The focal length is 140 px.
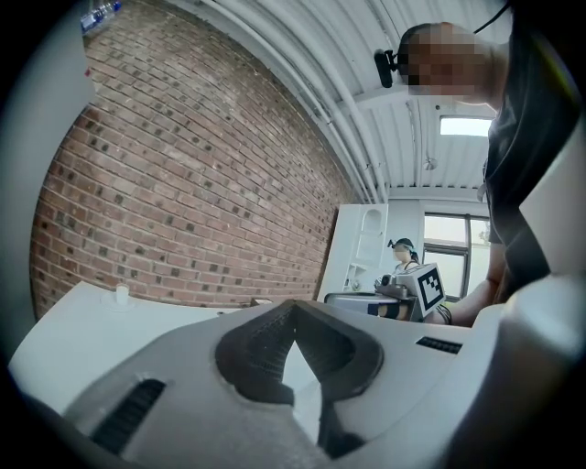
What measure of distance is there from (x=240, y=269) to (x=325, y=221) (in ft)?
3.466

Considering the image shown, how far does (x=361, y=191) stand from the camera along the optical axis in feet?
7.847

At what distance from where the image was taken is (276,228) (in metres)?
1.016

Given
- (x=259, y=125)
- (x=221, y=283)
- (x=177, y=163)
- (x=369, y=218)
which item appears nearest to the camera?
(x=177, y=163)

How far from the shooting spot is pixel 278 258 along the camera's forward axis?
1059 millimetres

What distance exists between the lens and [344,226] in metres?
1.511

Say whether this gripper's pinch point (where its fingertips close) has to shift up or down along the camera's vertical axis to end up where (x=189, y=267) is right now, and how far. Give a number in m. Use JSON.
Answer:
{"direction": "down", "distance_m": 0.128}

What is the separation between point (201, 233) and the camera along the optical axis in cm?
64.5

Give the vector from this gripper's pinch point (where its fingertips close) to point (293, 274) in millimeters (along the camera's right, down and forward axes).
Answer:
(2, 326, 1090)

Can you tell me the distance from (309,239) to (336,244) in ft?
1.264

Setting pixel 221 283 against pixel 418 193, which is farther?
pixel 418 193

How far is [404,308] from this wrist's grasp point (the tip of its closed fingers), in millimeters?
173

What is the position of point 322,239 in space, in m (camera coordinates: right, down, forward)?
(0.339, 0.085, 1.517)

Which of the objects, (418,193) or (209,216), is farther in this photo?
(418,193)

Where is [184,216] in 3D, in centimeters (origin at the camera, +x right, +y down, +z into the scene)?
(-52.7, -7.5, 57.5)

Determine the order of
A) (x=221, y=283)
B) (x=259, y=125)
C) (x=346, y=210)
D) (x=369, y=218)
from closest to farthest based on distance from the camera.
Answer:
(x=221, y=283)
(x=259, y=125)
(x=369, y=218)
(x=346, y=210)

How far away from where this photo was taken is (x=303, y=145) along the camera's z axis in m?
1.155

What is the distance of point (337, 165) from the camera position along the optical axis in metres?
1.676

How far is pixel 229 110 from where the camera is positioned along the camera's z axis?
64.2 cm

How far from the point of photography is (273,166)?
37.02 inches

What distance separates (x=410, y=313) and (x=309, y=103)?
1728 millimetres

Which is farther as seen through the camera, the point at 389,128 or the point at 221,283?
the point at 389,128

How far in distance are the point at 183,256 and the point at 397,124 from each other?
2.437 m

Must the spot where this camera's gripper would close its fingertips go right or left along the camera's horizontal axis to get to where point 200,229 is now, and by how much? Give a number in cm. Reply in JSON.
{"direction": "left", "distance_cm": 48.4}

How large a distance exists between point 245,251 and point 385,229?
126.5cm

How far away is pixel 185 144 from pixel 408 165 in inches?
109.68

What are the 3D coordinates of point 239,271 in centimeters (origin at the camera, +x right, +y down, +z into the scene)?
(-33.3, 25.0, 82.1)
